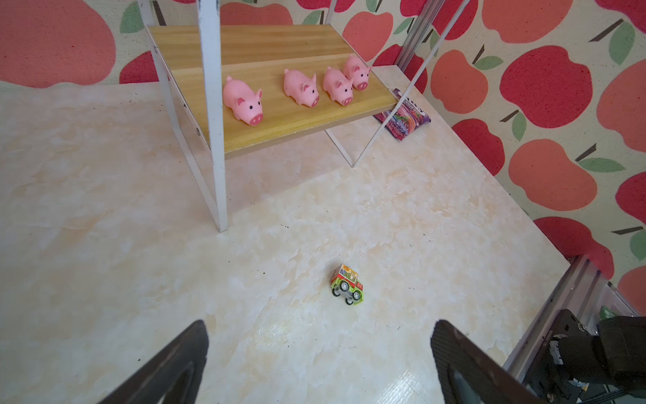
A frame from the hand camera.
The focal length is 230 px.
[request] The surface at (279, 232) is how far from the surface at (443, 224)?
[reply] Estimated: 13.7 inches.
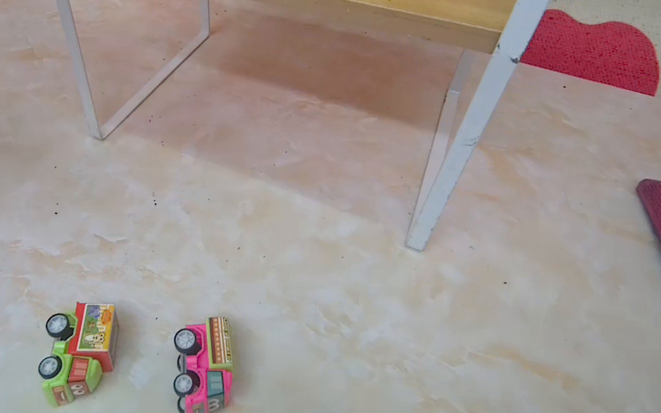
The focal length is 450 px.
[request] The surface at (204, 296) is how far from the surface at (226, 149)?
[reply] Estimated: 5.6 inches.
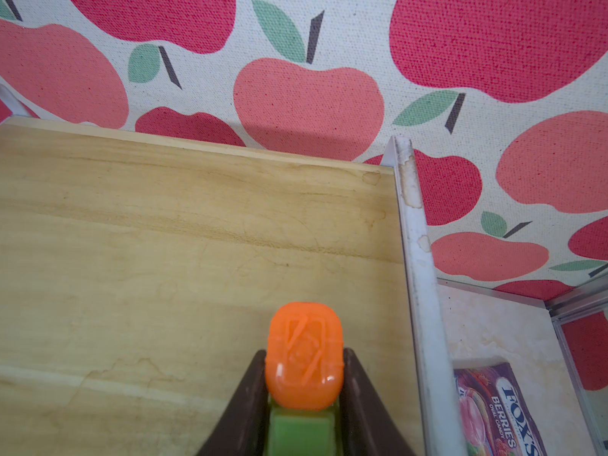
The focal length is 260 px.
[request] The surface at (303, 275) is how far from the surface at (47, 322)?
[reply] Estimated: 4.7 inches.
